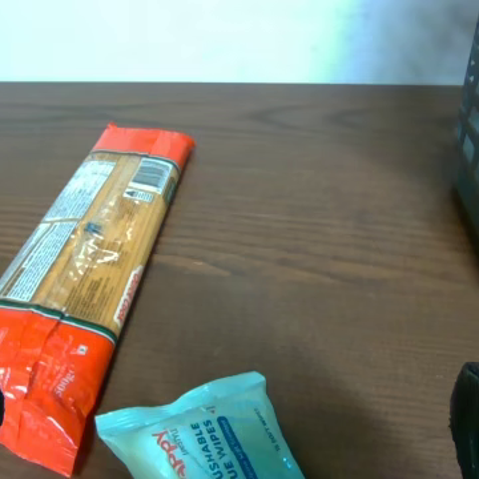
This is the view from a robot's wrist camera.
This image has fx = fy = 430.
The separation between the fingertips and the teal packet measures 97 millimetres.
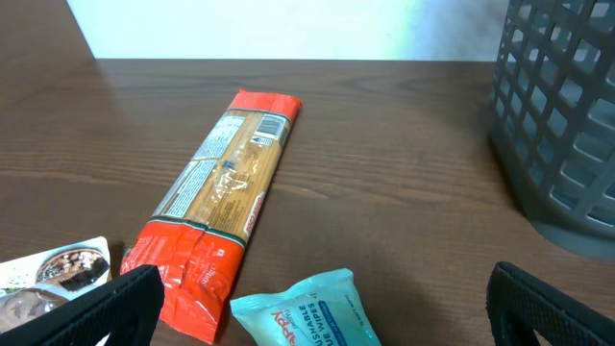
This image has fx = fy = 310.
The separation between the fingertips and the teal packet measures 97 millimetres.
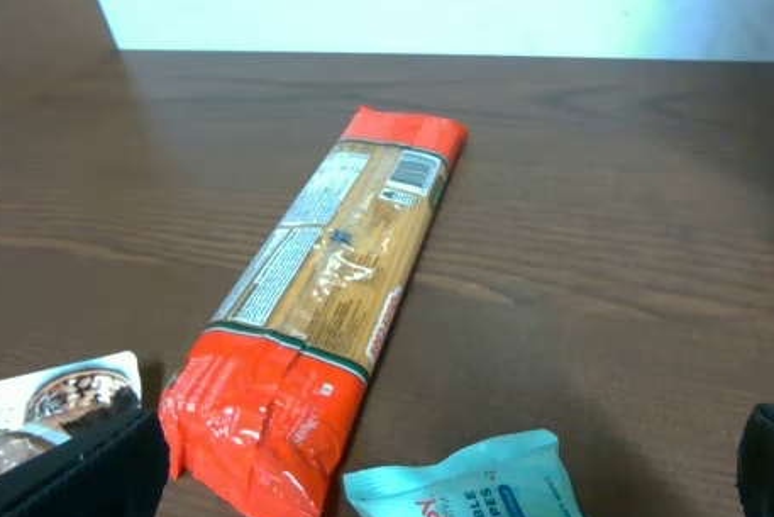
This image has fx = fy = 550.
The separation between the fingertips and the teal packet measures 102 millimetres.
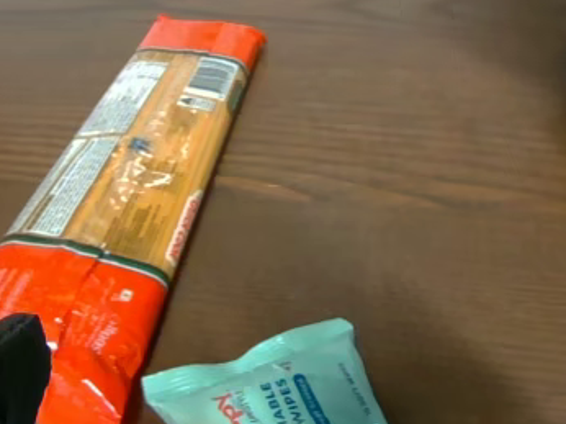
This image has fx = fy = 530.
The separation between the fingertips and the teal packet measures 97 millimetres.
